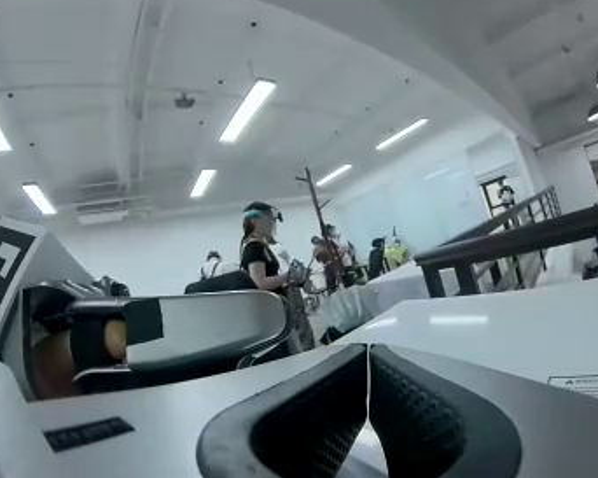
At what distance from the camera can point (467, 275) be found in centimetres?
76.0

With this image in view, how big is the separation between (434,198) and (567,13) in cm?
374.3

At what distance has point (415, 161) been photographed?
4.673 m

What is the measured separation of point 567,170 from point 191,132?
21.780ft

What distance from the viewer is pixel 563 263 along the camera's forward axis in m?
2.142

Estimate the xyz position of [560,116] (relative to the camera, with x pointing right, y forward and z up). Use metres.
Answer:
(4.717, 2.987, 2.268)

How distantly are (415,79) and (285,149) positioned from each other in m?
2.683

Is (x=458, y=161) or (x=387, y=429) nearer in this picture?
(x=387, y=429)

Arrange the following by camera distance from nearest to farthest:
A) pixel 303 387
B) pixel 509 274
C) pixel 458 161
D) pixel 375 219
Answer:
pixel 303 387 → pixel 509 274 → pixel 458 161 → pixel 375 219

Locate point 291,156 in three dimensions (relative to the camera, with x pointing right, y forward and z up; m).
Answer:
(-0.198, 5.226, 1.639)

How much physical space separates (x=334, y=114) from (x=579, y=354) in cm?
461.6

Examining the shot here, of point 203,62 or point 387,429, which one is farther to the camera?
point 203,62

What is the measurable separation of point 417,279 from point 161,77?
3.396 metres

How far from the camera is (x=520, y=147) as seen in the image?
328.2cm

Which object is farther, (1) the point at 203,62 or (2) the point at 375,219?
(2) the point at 375,219

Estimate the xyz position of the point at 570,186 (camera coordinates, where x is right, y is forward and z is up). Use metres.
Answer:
(4.956, 3.142, 0.899)

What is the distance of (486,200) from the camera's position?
3.892m

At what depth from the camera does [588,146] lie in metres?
2.773

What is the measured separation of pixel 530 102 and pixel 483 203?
87.61 inches

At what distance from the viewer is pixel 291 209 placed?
5557mm

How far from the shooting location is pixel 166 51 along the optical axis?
2376 mm

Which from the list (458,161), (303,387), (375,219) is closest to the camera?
(303,387)

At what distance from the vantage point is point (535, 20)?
5.730 feet
